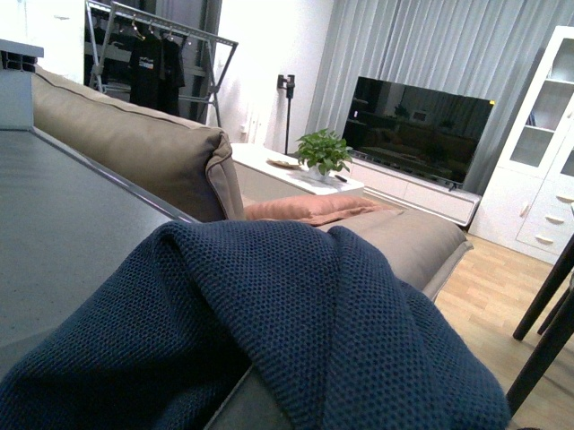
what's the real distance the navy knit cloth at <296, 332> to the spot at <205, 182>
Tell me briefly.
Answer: Approximately 60.7cm.
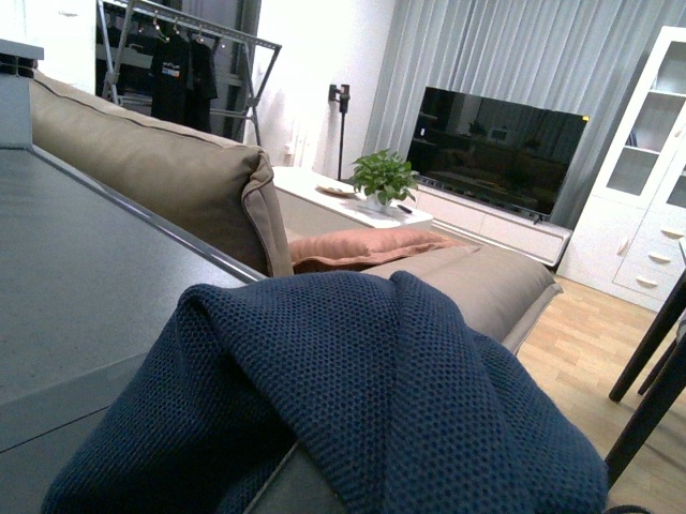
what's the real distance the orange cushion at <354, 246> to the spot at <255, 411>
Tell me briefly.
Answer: Approximately 103.2cm.
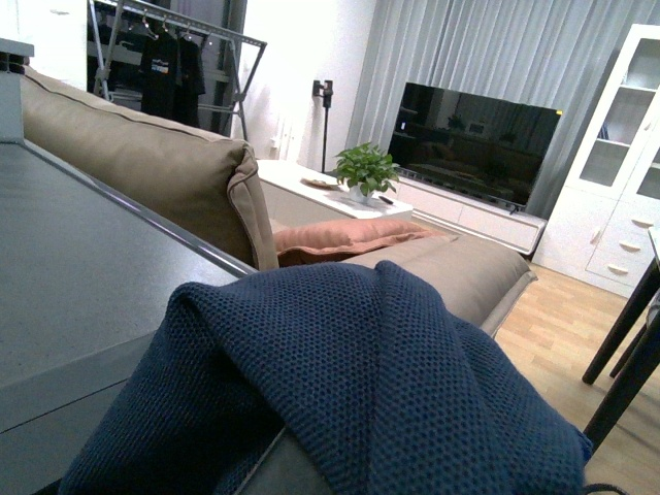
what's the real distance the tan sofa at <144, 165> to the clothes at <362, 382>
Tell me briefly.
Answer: Approximately 69.7cm.
